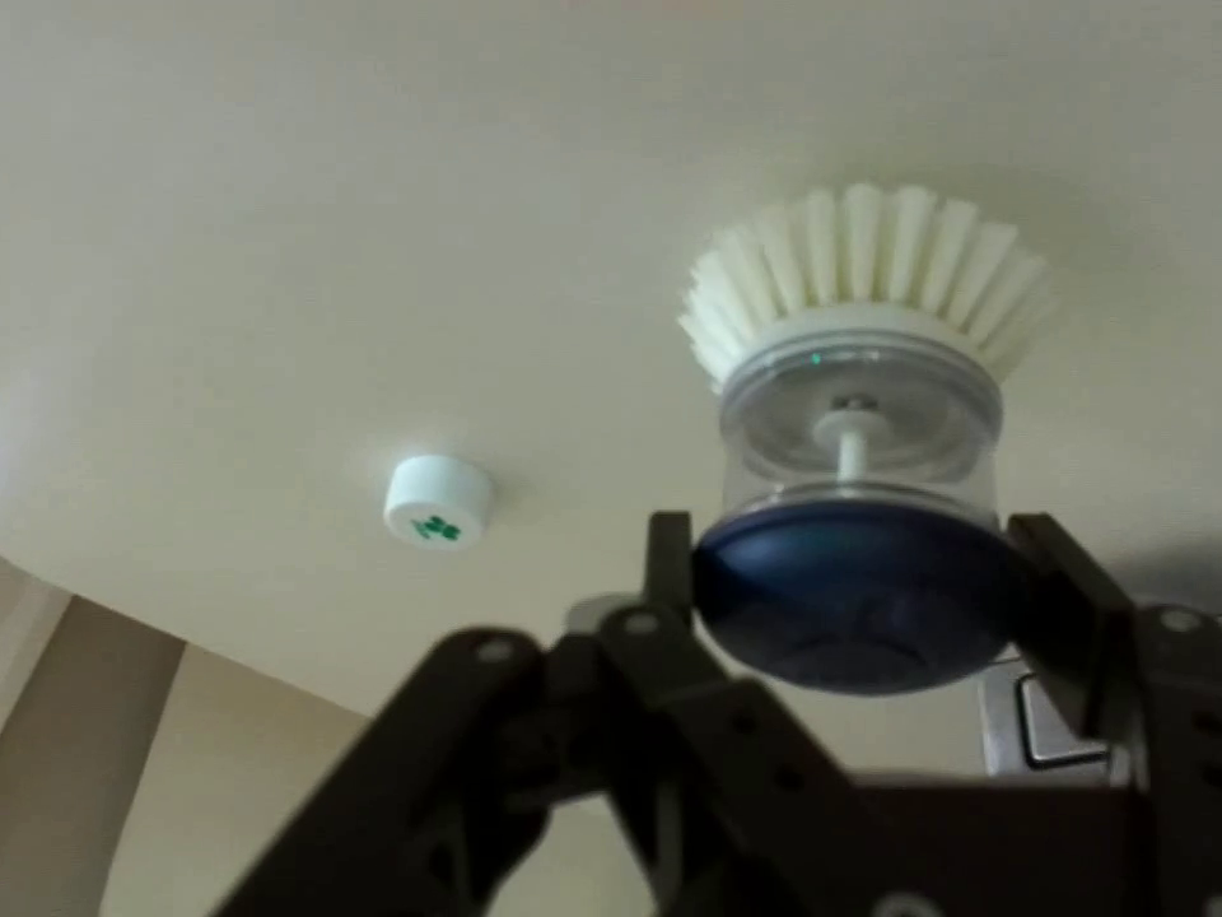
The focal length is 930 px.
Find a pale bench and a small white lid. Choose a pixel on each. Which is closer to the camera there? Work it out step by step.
Pale bench: pixel (186, 294), depth ≈ 22.5 cm
Small white lid: pixel (438, 501), depth ≈ 27.2 cm
Compare the depths: 22.5 < 27.2
Answer: pale bench
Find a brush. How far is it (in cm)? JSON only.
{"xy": [861, 427], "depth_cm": 15.9}
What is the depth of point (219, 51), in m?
0.17
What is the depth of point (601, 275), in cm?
21.1
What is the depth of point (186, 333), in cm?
23.6
